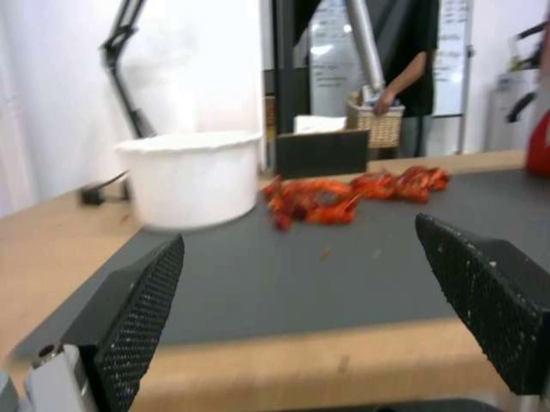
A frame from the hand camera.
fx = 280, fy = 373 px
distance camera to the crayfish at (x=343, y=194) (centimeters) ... 42.7
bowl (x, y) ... (x=192, y=177)
